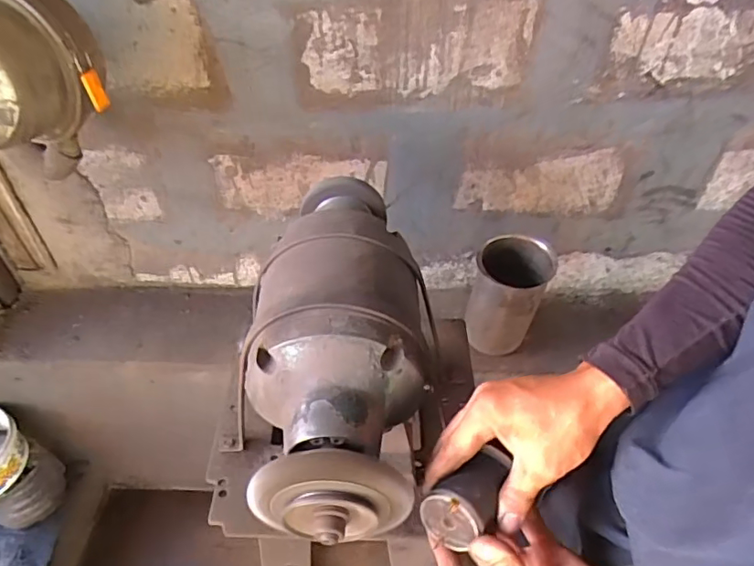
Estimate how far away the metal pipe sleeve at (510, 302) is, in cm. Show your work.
Edges: (530, 236), (475, 351)
True span ≈ 22.2 cm
Span in the image = √((530 − 475)² + (351 − 236)²) = 127 px
Focal length ≈ 540 px
Distance from the camera = focal length × true span / span in the image = 540 × 22.2 / 127 = 94.4 cm
